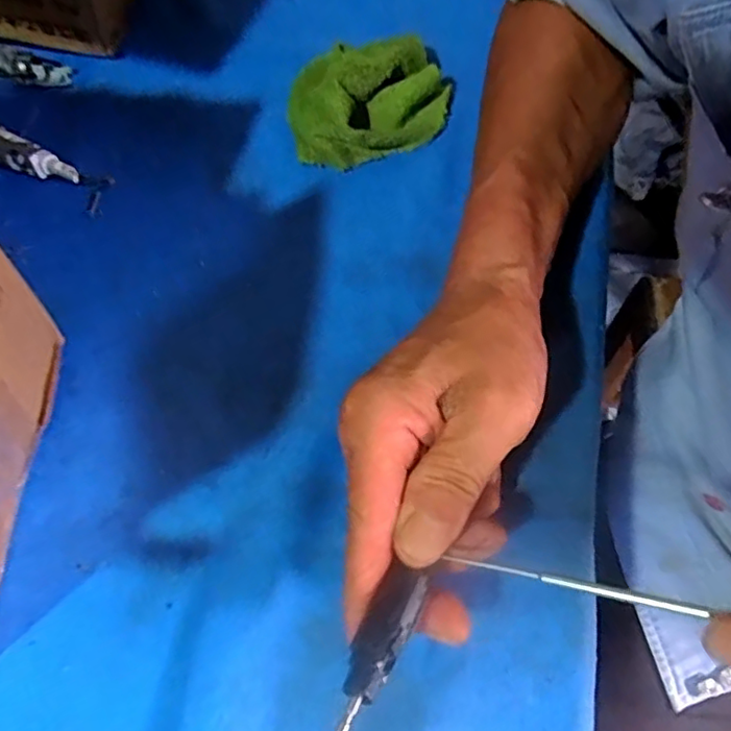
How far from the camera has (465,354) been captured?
23.3 cm

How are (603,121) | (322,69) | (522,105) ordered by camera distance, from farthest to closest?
1. (322,69)
2. (603,121)
3. (522,105)

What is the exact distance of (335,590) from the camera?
27.4cm

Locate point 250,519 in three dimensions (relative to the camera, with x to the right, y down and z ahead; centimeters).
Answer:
(-5.0, 6.9, 28.3)

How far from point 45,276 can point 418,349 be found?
0.219 m

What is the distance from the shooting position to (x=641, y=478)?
15.67 inches

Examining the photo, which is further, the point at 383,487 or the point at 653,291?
the point at 653,291

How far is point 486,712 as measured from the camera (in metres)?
0.248

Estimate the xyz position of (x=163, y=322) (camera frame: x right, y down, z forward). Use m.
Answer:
(-0.103, -0.021, 0.336)

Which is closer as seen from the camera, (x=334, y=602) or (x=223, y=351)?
(x=334, y=602)

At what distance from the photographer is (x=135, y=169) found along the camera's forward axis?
38.4cm

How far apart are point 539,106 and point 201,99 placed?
21.5 cm

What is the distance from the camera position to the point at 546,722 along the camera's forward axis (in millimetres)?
245

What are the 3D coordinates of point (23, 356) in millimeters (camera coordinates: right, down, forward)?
(-161, -4, 315)

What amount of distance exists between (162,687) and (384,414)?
0.146 metres

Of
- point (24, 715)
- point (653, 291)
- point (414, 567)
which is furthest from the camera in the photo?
point (653, 291)

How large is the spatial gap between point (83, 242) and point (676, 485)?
1.255 feet

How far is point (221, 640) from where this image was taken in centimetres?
26.2

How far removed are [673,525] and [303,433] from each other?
248 mm

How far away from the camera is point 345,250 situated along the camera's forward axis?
1.157ft

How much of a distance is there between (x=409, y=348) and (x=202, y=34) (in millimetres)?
299

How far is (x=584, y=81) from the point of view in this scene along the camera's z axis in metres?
0.317

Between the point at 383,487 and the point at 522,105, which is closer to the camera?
the point at 383,487
